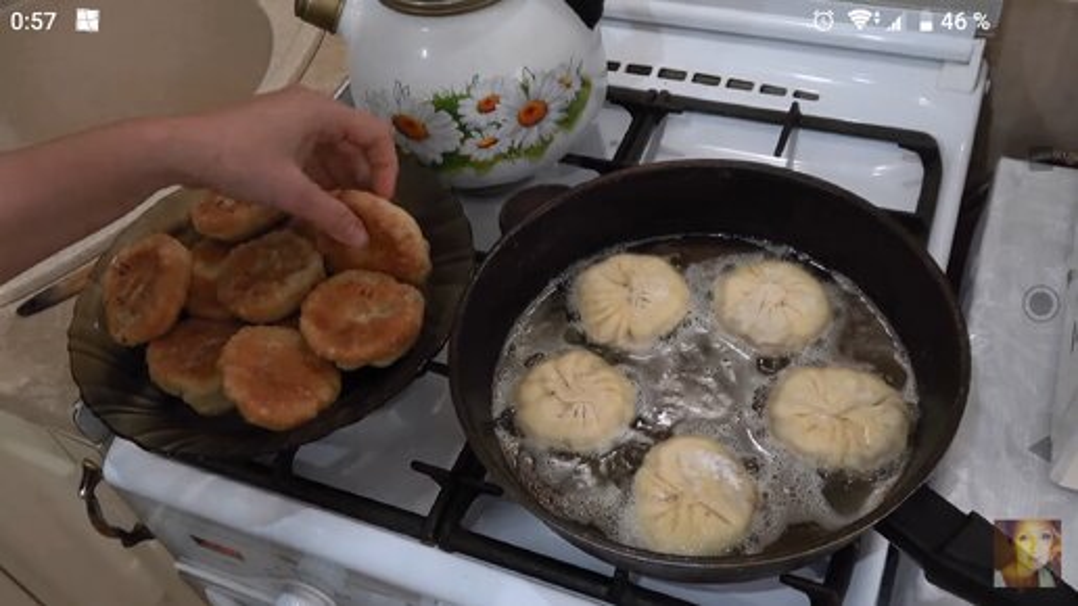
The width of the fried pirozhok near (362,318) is 6.9 cm.
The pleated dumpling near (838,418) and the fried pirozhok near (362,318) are 26.6 cm apart.
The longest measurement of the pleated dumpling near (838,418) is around 7.7 cm.
